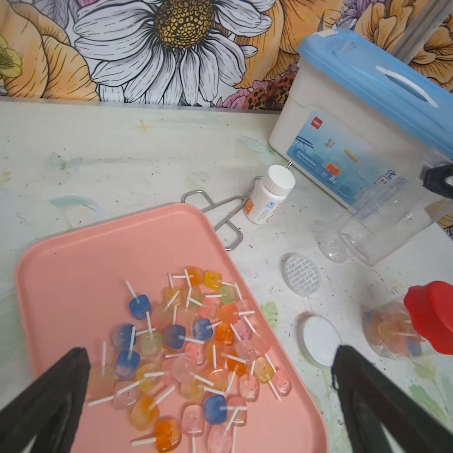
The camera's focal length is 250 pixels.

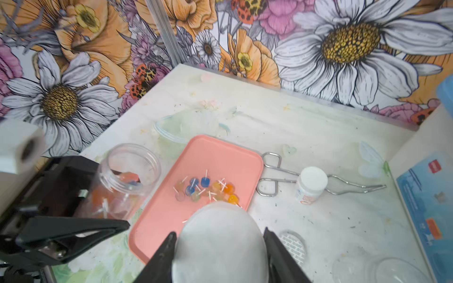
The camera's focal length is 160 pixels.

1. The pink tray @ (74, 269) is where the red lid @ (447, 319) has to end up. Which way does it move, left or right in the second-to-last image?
left
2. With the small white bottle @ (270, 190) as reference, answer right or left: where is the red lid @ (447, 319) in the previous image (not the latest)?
right
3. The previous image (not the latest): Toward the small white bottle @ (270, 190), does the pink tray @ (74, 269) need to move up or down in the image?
up
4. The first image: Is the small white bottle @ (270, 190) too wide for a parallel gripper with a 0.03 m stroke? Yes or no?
yes
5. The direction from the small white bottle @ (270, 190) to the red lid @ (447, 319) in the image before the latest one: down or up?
down
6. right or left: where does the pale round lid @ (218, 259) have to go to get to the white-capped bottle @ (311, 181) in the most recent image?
right
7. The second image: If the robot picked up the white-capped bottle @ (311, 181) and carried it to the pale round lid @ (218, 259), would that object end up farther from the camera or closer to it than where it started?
closer
